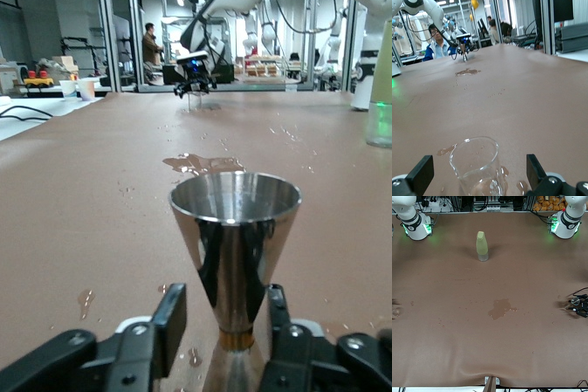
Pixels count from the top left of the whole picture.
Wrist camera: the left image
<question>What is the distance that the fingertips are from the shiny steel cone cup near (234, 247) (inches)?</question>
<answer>About 2.4 inches</answer>
